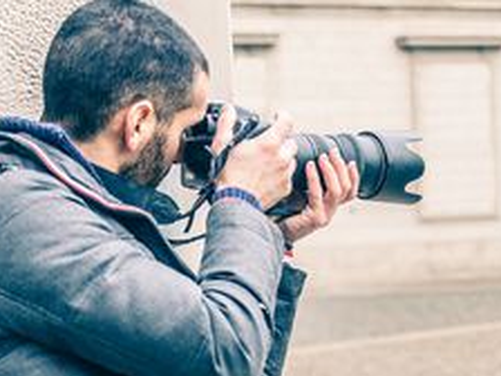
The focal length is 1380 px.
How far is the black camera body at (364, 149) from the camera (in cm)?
206.1
